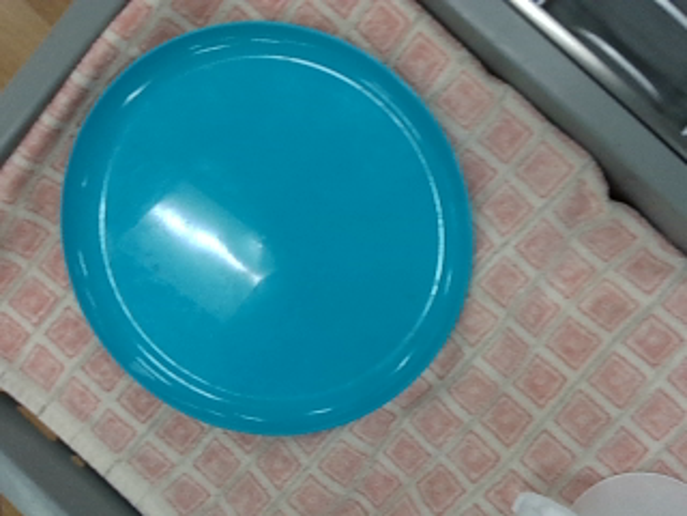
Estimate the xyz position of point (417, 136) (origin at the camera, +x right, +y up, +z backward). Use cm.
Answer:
(2.6, 5.0, -27.3)

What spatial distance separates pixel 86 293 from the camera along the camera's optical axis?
291 millimetres

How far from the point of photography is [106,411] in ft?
1.010

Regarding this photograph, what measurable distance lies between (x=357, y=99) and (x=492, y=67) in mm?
57

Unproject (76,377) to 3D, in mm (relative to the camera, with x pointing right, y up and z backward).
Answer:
(-130, -56, -308)

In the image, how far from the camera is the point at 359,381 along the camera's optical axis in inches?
11.37

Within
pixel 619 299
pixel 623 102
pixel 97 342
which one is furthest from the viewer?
pixel 97 342

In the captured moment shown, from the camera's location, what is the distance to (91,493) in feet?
1.000

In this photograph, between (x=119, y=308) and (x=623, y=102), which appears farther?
(x=119, y=308)

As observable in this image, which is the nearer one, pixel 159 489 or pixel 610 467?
pixel 610 467

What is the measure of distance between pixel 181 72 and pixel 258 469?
18.1cm

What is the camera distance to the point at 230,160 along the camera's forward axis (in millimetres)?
284

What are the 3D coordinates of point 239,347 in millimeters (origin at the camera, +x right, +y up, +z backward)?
(-52, -40, -293)

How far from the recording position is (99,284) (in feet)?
0.960

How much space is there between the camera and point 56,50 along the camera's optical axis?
0.884 feet

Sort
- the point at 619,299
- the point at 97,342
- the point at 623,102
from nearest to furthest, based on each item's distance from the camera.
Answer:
the point at 623,102 → the point at 619,299 → the point at 97,342

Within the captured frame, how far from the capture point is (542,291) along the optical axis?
288 mm

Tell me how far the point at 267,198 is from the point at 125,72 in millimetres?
78

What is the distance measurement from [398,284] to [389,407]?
0.057m

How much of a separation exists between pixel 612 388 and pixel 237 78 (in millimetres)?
206

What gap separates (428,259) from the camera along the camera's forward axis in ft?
0.917

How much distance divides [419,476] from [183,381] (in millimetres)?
114
